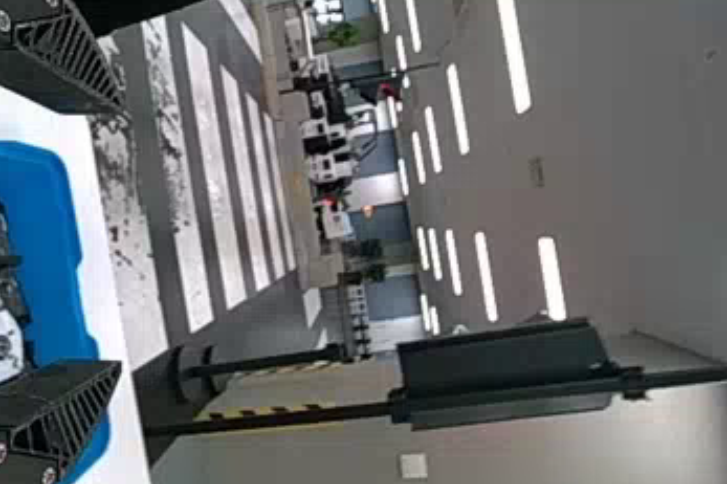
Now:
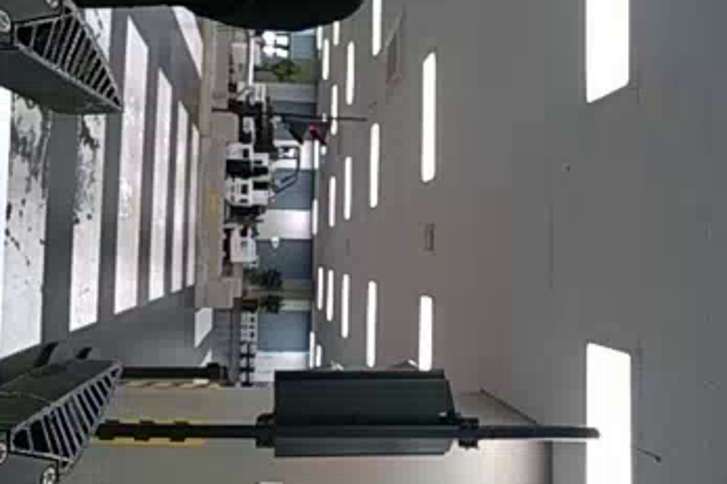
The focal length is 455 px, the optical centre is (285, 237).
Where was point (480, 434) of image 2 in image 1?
[648, 384]
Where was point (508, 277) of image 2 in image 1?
[645, 199]
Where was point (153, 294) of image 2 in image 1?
[260, 284]
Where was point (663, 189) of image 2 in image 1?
out of view
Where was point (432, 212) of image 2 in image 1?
[535, 145]
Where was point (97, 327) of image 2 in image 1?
[215, 325]
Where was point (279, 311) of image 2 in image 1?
[385, 279]
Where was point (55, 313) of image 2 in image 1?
[175, 318]
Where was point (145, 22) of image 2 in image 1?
[198, 23]
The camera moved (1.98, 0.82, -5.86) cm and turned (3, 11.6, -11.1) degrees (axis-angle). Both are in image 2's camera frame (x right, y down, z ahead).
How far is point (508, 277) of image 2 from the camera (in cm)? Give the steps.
In image 1: (645, 199)
Lens distortion: small
Without the rotation = (645, 199) rotated by (-3, -11.6, 11.1) degrees = (513, 279)
Disparity in x = 513 - 508 = 5 px, too small to triangulate
Depth ≈ 299.0 cm
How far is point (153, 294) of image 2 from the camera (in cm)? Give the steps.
In image 1: (260, 284)
Lens distortion: small
Without the rotation = (260, 284) rotated by (-3, -11.6, 11.1) degrees = (154, 295)
Disparity in x = 154 - 153 = 1 px, too small to triangulate
Depth ≈ 442.8 cm
